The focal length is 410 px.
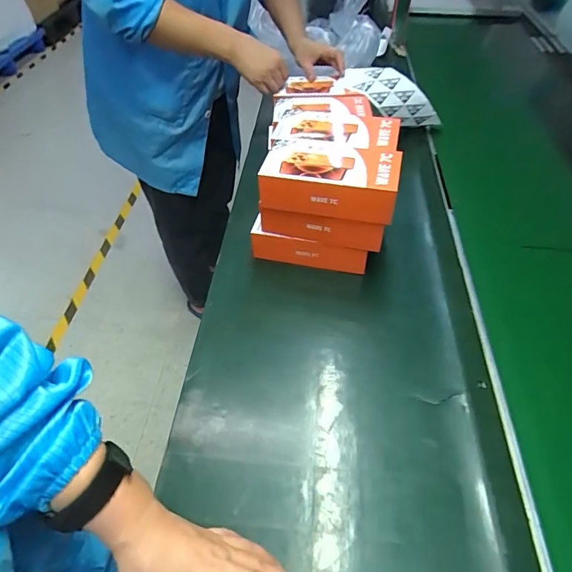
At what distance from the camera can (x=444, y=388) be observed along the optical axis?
0.518 metres

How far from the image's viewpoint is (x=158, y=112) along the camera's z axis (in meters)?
1.002

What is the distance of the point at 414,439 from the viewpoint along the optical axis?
0.484m

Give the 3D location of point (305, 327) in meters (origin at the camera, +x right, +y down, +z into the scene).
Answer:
(0.028, 0.059, 0.592)

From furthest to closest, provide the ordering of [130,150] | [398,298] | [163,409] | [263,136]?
[163,409] > [130,150] > [263,136] > [398,298]

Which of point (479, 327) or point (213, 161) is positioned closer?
point (479, 327)

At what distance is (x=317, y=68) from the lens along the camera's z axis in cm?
92.3

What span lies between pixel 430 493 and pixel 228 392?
0.839 ft

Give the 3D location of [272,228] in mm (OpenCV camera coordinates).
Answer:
(-21, -87, 629)

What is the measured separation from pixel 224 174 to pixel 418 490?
110.2cm

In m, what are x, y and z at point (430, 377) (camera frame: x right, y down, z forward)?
(0.184, 0.117, 0.529)

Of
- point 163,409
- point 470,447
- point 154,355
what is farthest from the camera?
point 154,355

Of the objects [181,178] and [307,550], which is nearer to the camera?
[307,550]

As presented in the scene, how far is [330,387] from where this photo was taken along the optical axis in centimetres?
52.0

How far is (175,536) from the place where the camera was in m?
0.328

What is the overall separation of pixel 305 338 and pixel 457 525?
10.80 inches

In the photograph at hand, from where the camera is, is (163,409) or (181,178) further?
(163,409)

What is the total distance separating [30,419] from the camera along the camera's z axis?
0.282m

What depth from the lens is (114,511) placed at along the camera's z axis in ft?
1.025

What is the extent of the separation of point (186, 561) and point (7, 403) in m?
0.179

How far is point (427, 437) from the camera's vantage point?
0.484 meters

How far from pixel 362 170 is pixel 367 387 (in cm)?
27.8

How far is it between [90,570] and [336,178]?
0.523m
